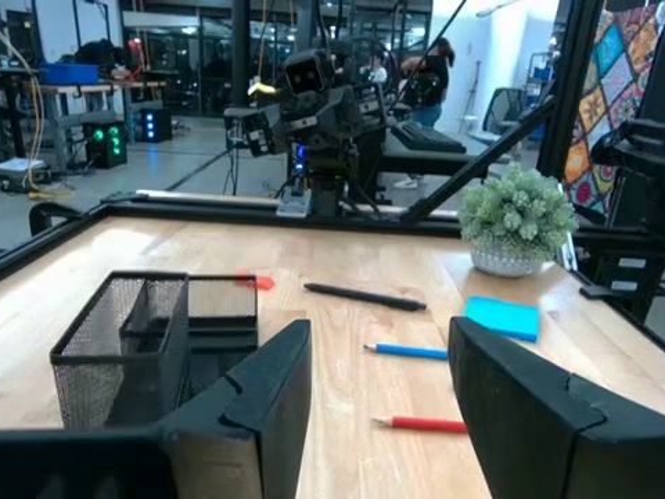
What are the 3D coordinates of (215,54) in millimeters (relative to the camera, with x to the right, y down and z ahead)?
(-1204, -2003, 4631)

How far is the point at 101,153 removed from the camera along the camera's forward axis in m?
4.170

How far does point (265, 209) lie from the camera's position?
79.0 cm

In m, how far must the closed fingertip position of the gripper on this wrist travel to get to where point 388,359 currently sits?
0.315

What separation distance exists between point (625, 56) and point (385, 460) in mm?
4014

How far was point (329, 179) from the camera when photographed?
745mm

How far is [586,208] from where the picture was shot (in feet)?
12.404

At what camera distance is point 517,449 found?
0.074 m

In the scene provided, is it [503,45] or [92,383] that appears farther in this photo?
[503,45]

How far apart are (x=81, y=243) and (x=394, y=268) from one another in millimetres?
433

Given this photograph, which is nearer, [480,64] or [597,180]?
[597,180]

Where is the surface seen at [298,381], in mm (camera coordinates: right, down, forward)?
(-6, 24, 82)

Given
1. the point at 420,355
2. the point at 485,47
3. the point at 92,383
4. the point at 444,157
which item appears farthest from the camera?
the point at 485,47

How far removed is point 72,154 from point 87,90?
0.606 meters

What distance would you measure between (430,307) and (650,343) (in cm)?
23.5

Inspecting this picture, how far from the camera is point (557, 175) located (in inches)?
28.04

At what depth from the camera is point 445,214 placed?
0.795m

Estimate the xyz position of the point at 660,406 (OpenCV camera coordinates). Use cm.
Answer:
(27.6, 13.2, 36.8)

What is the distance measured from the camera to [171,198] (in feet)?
2.666

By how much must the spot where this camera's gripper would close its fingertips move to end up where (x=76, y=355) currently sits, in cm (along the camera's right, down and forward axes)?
(-14.1, 3.4, 11.8)

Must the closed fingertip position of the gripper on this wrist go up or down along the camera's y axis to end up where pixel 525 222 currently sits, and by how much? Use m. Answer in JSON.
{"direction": "up", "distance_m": 0.053}

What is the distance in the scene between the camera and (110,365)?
231 mm

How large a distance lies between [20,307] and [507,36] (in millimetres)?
4800

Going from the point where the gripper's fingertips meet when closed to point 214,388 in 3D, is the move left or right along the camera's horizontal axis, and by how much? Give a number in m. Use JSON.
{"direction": "left", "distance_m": 0.030}

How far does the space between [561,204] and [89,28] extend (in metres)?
4.958

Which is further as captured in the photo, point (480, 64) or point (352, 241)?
point (480, 64)

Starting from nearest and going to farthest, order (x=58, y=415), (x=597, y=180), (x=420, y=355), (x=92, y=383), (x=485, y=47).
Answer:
(x=92, y=383), (x=58, y=415), (x=420, y=355), (x=597, y=180), (x=485, y=47)
